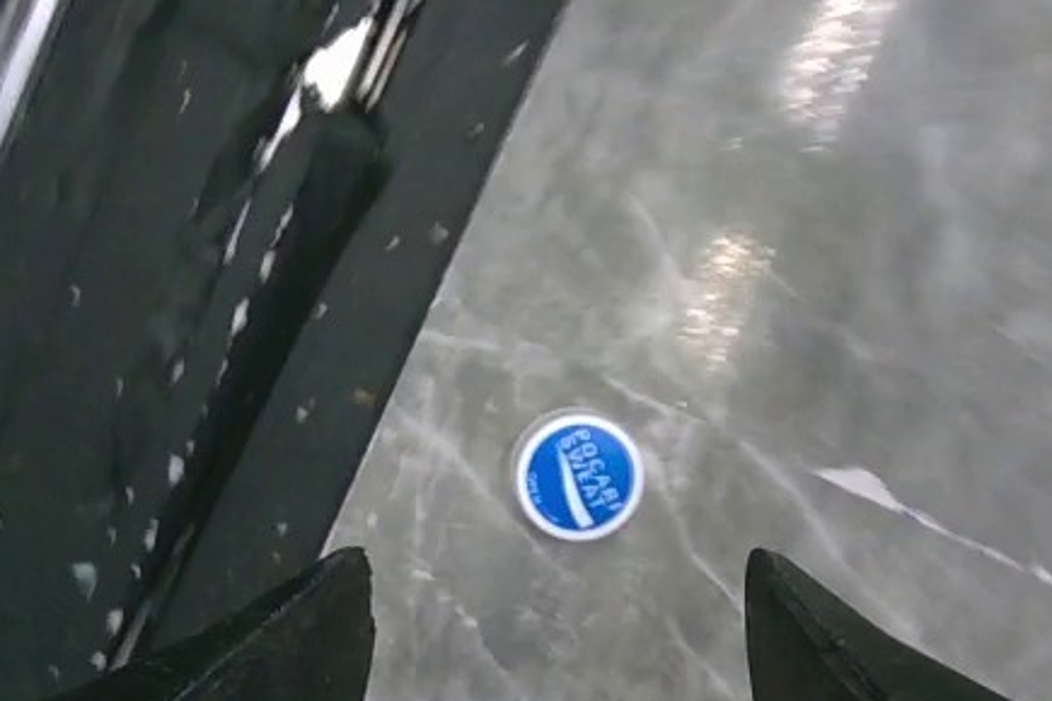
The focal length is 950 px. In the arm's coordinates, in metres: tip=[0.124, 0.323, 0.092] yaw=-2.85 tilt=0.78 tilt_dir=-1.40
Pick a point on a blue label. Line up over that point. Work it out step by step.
Blue label: pixel (579, 479)
Going straight down, the gripper lands at: (528, 500)
Gap right in the image ≈ 0.012 m
Gap up in the image ≈ 0.005 m
Image right, in the arm's axes = (cos(yaw), sin(yaw)) = (cos(-2.85), sin(-2.85)) = (-0.958, -0.287)
Image up, in the arm's axes = (-sin(yaw), cos(yaw)) = (0.287, -0.958)
Move = gap right × image right + gap up × image up = 0.012 × (-0.958, -0.287) + 0.005 × (0.287, -0.958) = (-0.010, -0.008) m
New position = tip + move = (0.124, 0.323) + (-0.010, -0.008) = (0.114, 0.315) m
Length of the move = √((-0.010)² + (-0.008)²) = 0.013 m
Already lined up (within 0.02 m)? 0.013 < 0.02, so yes
